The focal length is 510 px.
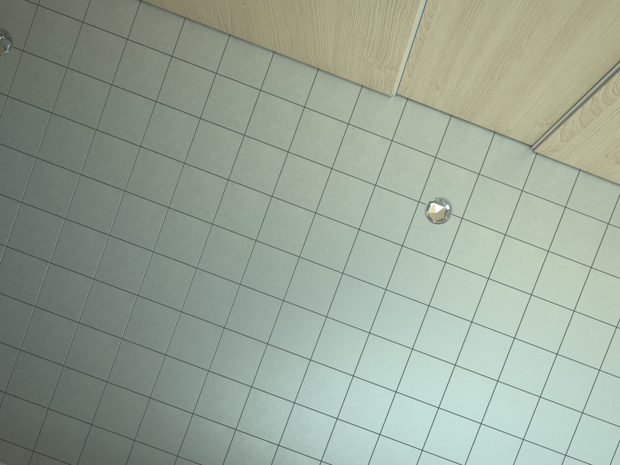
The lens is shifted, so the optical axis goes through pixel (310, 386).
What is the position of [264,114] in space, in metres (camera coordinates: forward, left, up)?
(3.54, 0.31, 1.88)

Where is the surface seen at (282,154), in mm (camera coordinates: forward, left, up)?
(3555, 190, 1606)

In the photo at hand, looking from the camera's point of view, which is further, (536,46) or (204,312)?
(204,312)

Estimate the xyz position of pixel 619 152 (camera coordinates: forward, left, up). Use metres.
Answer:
(3.21, -1.93, 1.46)

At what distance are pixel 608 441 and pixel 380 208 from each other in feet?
7.56

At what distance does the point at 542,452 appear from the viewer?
3.66 metres

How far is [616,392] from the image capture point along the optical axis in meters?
3.64

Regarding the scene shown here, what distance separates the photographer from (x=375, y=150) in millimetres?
3556

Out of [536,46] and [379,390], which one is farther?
[379,390]

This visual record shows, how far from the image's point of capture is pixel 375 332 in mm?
3615

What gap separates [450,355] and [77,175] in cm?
288

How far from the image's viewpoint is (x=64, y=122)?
3.54m

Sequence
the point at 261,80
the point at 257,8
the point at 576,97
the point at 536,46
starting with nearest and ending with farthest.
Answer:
the point at 536,46, the point at 576,97, the point at 257,8, the point at 261,80

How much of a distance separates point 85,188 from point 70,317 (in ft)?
2.94

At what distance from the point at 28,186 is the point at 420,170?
2715 millimetres

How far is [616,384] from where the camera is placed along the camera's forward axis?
3635mm

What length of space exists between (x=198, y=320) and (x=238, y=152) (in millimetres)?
1189

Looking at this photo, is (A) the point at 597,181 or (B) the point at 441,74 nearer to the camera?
(B) the point at 441,74

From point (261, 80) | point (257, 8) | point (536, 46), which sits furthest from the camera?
point (261, 80)

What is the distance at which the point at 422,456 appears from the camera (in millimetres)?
3655

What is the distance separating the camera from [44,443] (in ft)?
12.0

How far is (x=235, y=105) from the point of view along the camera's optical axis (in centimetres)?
354

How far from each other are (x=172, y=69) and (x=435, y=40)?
1.78m
